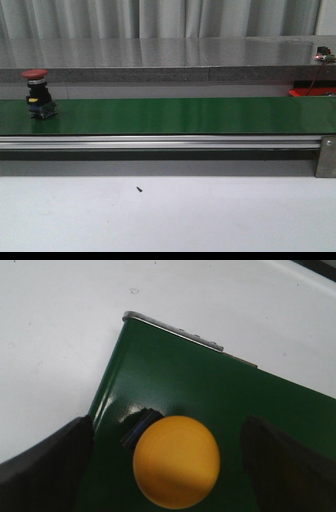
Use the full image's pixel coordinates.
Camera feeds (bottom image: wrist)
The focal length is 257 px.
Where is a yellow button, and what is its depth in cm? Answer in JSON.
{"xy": [176, 461], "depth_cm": 11.8}
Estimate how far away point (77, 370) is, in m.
0.244
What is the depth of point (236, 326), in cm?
28.7
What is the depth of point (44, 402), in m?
0.234
